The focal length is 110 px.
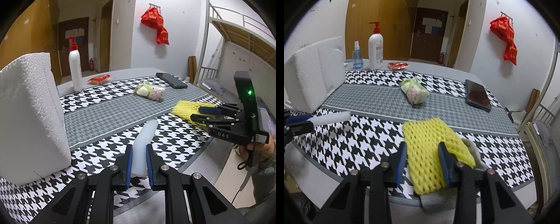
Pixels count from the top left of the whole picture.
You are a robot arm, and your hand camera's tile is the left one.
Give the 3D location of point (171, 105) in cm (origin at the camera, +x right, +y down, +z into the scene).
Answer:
(9.2, -4.1, 28.6)

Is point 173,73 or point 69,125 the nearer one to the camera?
point 69,125

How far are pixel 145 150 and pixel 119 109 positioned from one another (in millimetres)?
155

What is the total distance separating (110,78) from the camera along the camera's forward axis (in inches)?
16.51

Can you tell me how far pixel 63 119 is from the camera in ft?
0.650

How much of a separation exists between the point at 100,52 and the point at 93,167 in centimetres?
285.5

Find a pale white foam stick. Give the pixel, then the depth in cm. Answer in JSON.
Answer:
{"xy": [144, 143], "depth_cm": 12.9}

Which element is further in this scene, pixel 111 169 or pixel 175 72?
pixel 175 72

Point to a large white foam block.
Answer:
(29, 113)

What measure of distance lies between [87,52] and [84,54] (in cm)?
13.8

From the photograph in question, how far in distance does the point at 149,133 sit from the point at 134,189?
81 millimetres

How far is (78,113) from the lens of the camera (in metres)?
0.231

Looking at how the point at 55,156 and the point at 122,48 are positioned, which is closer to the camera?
the point at 55,156

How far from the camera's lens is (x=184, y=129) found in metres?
0.217

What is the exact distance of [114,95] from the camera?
0.308m

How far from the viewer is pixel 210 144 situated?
0.606 feet

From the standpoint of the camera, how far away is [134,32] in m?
1.000

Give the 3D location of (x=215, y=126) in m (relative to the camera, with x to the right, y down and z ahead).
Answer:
(0.132, 0.011, 0.148)

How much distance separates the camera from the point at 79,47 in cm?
246.6
